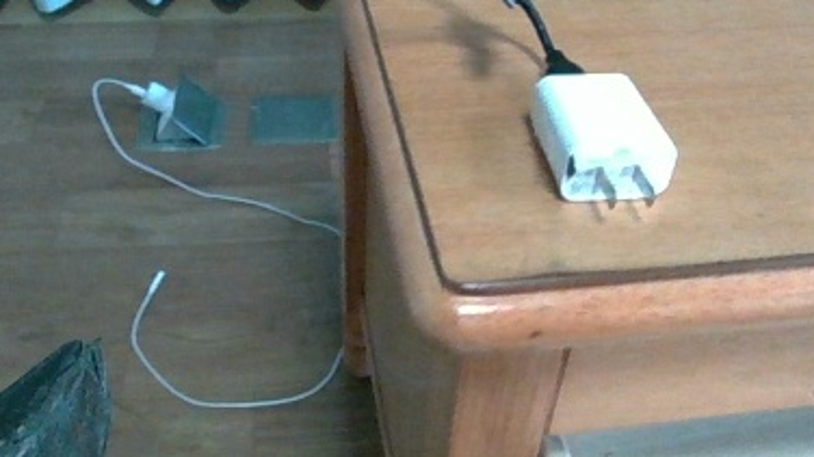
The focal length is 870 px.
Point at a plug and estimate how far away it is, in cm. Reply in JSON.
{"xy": [609, 150], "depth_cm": 29.1}
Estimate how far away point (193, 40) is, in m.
1.44
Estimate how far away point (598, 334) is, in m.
0.28
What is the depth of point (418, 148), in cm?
32.5
